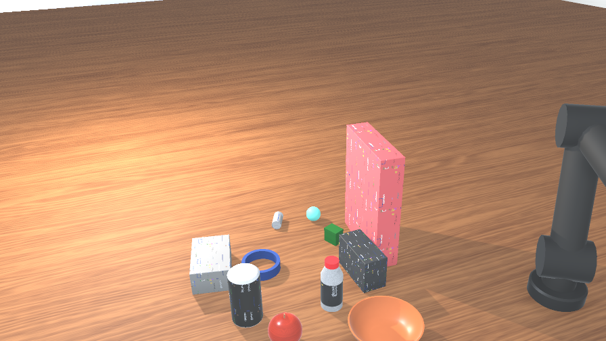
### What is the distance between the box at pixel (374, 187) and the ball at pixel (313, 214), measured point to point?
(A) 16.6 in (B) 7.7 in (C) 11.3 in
C

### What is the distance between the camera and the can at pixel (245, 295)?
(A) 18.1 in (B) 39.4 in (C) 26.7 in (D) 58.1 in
B

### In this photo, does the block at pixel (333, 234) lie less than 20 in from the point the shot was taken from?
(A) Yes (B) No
B

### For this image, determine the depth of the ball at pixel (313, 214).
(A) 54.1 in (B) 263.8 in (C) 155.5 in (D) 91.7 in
A

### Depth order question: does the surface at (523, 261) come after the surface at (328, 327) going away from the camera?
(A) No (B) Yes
B

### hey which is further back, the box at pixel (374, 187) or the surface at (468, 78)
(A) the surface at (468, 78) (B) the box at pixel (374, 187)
A

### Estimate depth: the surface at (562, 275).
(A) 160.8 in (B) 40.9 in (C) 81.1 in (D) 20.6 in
B

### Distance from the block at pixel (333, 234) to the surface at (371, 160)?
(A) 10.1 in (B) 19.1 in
A

